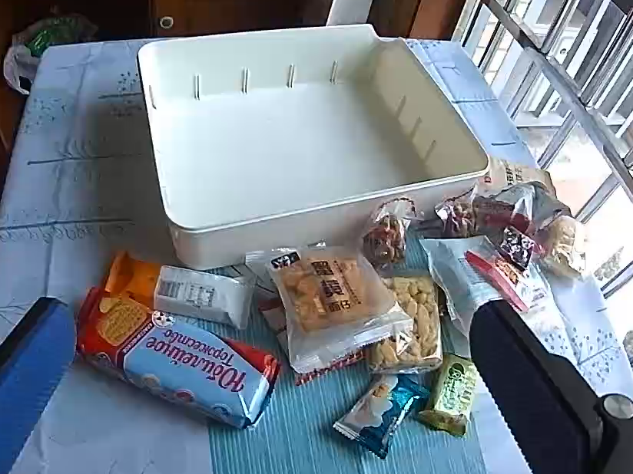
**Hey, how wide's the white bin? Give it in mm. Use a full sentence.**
The white bin is roughly 333 mm across.

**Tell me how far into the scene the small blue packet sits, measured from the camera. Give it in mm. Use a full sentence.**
The estimated depth of the small blue packet from the camera is 351 mm.

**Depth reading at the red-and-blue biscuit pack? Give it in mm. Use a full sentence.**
Along the camera's viewing axis, the red-and-blue biscuit pack is 336 mm out.

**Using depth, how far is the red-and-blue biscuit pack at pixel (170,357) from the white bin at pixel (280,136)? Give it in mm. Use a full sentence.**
Taking depth into account, the red-and-blue biscuit pack at pixel (170,357) and the white bin at pixel (280,136) are 296 mm apart.

